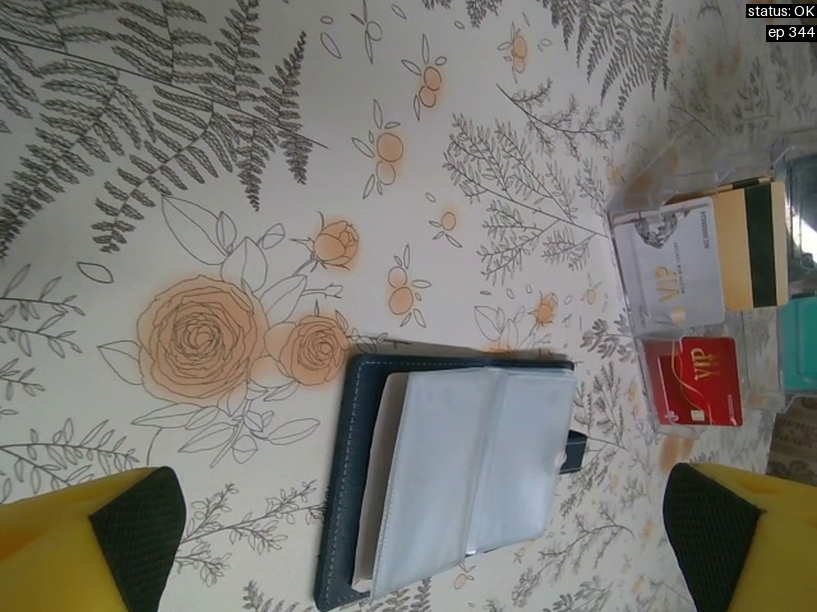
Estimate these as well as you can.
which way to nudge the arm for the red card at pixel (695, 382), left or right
Right
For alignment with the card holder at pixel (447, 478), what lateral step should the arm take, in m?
Right 0.013 metres
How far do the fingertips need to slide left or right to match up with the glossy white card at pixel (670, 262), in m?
Right 0.158 metres
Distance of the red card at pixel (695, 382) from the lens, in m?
About 0.356 metres
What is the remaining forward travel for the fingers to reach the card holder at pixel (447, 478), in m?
About 0.099 metres
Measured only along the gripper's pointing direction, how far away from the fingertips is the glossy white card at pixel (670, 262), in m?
About 0.221 metres
